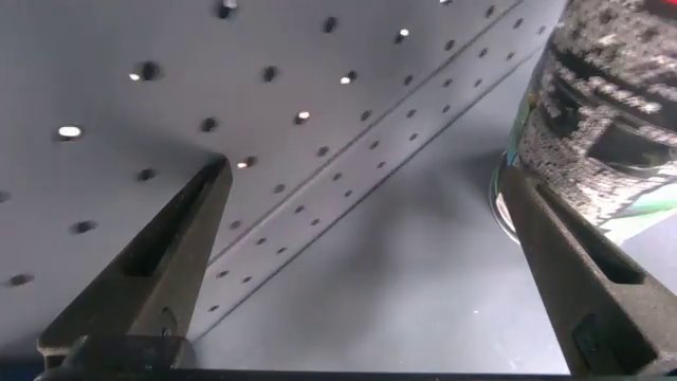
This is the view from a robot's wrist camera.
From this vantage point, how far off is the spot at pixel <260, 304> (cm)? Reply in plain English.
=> Relative to the camera, the spot at pixel <260, 304> sits at a depth of 19.7cm.
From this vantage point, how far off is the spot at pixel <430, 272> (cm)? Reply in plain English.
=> Relative to the camera, the spot at pixel <430, 272> sits at a depth of 18.3cm.
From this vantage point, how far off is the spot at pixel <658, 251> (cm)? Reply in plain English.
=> Relative to the camera, the spot at pixel <658, 251> sits at a depth of 16.2cm.
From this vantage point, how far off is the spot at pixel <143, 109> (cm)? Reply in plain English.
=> Relative to the camera, the spot at pixel <143, 109> sits at a depth of 9.2cm.
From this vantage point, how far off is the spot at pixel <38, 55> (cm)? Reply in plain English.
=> Relative to the camera, the spot at pixel <38, 55> sits at a depth of 7.1cm.
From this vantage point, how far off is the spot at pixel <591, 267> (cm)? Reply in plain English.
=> Relative to the camera, the spot at pixel <591, 267> sits at a depth of 8.1cm.
